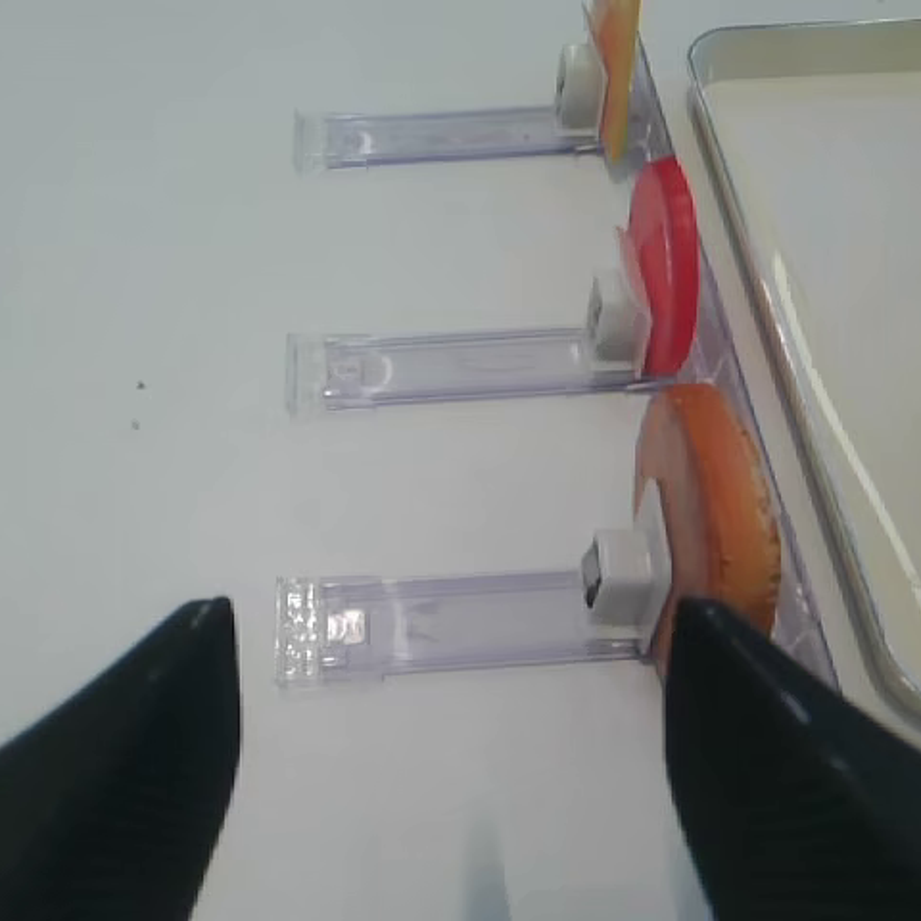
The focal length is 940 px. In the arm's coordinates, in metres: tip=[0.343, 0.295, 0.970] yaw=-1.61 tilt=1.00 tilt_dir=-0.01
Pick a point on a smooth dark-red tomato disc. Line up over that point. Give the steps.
Smooth dark-red tomato disc: pixel (664, 288)
Where the gripper would land: (484, 902)
Gap right in the picture ≈ 0.074 m
Gap up in the picture ≈ 0.187 m
Picture right, in the arm's axes = (cos(yaw), sin(yaw)) = (cos(-1.61), sin(-1.61)) = (-0.039, -0.999)
Picture up, in the arm's axes = (-sin(yaw), cos(yaw)) = (0.999, -0.039)
Move = gap right · picture right + gap up · picture up = 0.074 · (-0.039, -0.999) + 0.187 · (0.999, -0.039) = (0.184, -0.081) m
Goal = tip + move = (0.343, 0.295) + (0.184, -0.081) = (0.527, 0.214) m
Distance to move = √(0.184² + (-0.081)²) = 0.201 m
Already lined up (within 0.02 m)? 0.201 ≥ 0.02, so no
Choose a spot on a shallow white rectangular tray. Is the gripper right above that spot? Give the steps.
Shallow white rectangular tray: pixel (904, 288)
Where the gripper would land: (484, 902)
Gap right in the picture ≈ 0.195 m
Gap up in the picture ≈ 0.239 m
Picture right, in the arm's axes = (cos(yaw), sin(yaw)) = (cos(-1.61), sin(-1.61)) = (-0.039, -0.999)
Picture up, in the arm's axes = (-sin(yaw), cos(yaw)) = (0.999, -0.039)
Move = gap right · picture right + gap up · picture up = 0.195 · (-0.039, -0.999) + 0.239 · (0.999, -0.039) = (0.231, -0.204) m
Goal = tip + move = (0.343, 0.295) + (0.231, -0.204) = (0.574, 0.091) m
Distance to move = √(0.231² + (-0.204)²) = 0.308 m
Lined up (within 0.02 m)? 0.308 ≥ 0.02, so no
